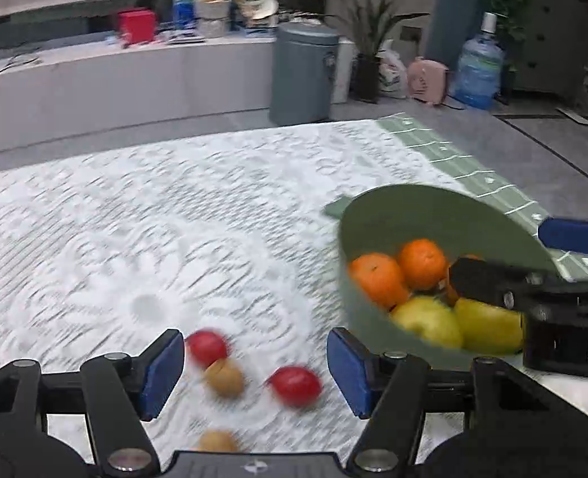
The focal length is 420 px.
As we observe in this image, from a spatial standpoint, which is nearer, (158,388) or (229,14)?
(158,388)

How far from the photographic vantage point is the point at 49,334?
0.940 feet

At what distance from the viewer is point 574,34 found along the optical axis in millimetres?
2435

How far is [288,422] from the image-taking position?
0.874 feet

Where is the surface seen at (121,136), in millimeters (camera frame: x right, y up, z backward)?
(-638, 386, -1448)

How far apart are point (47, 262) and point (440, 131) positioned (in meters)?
1.871

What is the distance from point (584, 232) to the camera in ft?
0.560

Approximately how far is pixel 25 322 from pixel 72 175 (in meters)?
0.239

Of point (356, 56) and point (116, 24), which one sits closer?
point (116, 24)

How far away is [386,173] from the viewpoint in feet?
1.830

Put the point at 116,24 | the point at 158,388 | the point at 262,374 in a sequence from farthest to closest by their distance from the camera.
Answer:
the point at 116,24 → the point at 262,374 → the point at 158,388

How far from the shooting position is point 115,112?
143.5 centimetres

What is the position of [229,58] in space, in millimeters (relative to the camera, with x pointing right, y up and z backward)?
(-244, 711, -1534)

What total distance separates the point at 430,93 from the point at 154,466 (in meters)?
2.337

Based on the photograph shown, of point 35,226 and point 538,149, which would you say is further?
point 538,149

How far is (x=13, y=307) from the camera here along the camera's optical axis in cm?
30.0

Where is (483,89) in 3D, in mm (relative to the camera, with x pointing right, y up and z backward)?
(1135, 871, -2204)

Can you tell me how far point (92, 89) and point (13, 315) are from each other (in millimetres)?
1307

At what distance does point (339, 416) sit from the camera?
0.900 feet

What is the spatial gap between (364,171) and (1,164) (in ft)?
4.337

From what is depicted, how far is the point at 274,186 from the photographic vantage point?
49.8 cm

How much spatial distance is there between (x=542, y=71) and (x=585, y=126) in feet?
1.889

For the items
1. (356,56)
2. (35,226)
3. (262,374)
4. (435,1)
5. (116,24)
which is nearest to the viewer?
(262,374)
